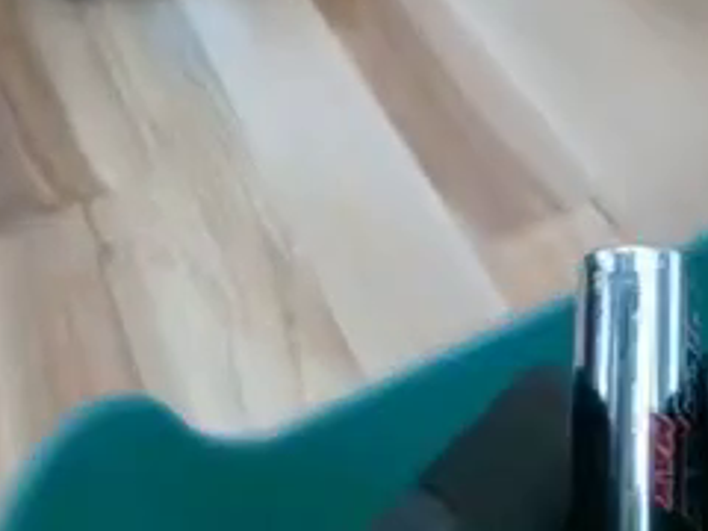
What depth does the camera see point (446, 429) at (millimeters)? No need to be exact.
Answer:
198 mm.
Relative to the camera, is point (63, 25) farther off than point (446, 399)? (yes/no)
Answer:
Yes.
Taking depth into account, what's the distance between point (63, 25) and point (446, 429) (millimeters)? No need to be exact.
Answer:
266 mm.
How much distance separates the camera from point (228, 1) (millimeters)? No need to be exact.
Answer:
381 mm.
What distance is point (246, 467) from the camera at (millimeters)? No need to be exact.
Answer:
186 mm.
Camera-to-point (544, 275) range (millimeters)? No need to be exact.
Answer:
262 mm.
What's the z-distance of point (358, 429) from the camera (millimeters)? No need to be exact.
Answer:
190 mm.
distance point (246, 467) and point (228, 1)
Report lengths in millimeters. No need to be exact.
Answer:
242 mm.
